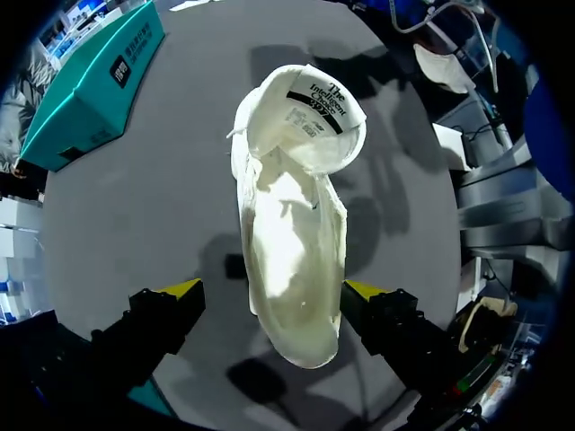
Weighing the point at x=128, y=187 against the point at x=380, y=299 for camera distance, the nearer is the point at x=380, y=299.
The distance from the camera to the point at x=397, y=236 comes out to two hundred thirty-nine millimetres.
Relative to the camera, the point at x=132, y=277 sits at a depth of two hundred millimetres.
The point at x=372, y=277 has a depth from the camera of two hundred twenty-eight millimetres.
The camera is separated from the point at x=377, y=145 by two hundred fifty-five millimetres.
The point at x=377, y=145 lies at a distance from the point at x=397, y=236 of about one hundred forty-three millimetres.
